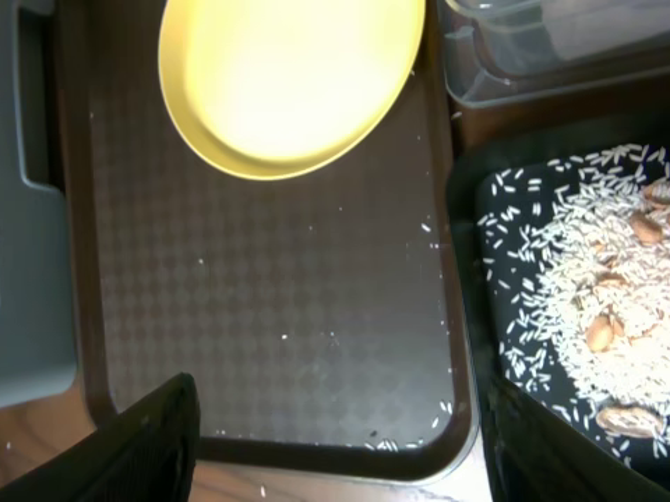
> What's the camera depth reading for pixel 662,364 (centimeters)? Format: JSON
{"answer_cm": 21.5}
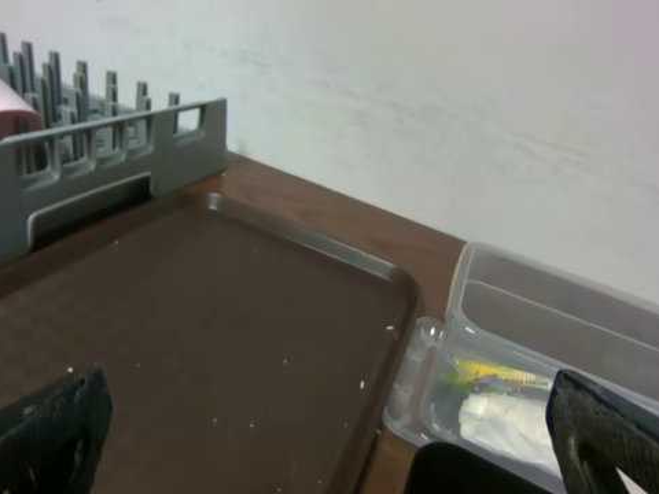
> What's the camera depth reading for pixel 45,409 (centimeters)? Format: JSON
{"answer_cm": 7.8}
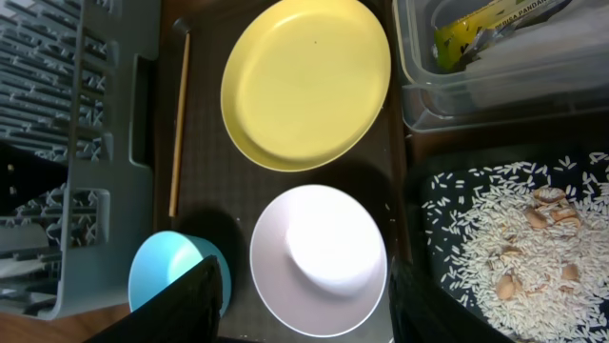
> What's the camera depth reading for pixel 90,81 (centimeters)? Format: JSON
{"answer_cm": 35.6}
